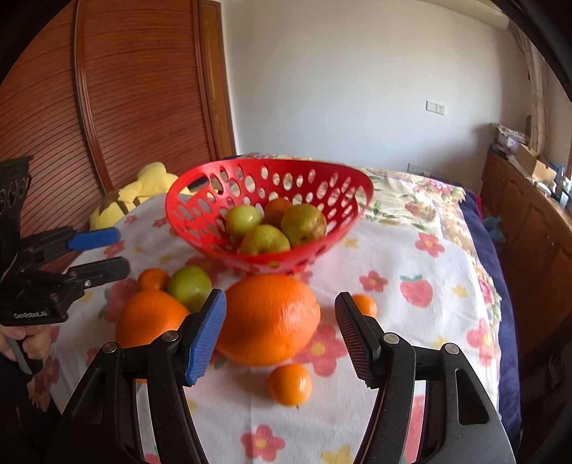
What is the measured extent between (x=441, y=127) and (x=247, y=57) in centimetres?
187.2

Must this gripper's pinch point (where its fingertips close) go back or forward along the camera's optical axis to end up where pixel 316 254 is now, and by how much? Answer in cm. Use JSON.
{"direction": "forward", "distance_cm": 7.6}

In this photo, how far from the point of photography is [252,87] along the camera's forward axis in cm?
178.8

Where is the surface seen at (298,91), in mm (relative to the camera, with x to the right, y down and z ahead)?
(170, -1297, 1667)

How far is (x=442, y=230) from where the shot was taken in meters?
0.709

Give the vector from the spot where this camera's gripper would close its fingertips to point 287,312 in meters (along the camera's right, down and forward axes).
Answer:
(0.005, 0.017, 0.020)

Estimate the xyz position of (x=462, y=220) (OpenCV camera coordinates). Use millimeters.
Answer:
(836, -71, 748)

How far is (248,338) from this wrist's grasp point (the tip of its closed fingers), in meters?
0.043

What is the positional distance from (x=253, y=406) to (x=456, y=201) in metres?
1.220

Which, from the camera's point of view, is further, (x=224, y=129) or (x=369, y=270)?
(x=224, y=129)

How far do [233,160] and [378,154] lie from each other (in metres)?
1.797

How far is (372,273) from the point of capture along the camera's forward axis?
255 millimetres

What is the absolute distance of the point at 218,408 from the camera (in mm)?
141

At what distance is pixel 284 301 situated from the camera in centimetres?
15.2

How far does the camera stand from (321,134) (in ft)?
6.060

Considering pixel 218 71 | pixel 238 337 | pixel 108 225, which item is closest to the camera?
pixel 238 337

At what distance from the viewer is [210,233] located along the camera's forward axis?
0.287 metres

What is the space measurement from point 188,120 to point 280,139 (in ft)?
4.020

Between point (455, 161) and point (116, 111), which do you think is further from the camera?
point (455, 161)

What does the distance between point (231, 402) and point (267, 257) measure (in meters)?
0.134

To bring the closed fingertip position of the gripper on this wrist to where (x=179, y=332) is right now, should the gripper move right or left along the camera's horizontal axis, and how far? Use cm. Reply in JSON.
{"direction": "left", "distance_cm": 4.2}

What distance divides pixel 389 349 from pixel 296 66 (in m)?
2.105

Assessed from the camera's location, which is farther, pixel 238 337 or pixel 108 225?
pixel 108 225

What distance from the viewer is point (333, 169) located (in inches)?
11.95

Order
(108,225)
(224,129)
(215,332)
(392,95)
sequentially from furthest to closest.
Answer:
(224,129) > (392,95) > (108,225) > (215,332)

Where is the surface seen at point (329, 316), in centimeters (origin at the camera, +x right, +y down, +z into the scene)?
(5.2, 8.4, 21.5)

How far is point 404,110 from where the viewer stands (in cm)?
137.8
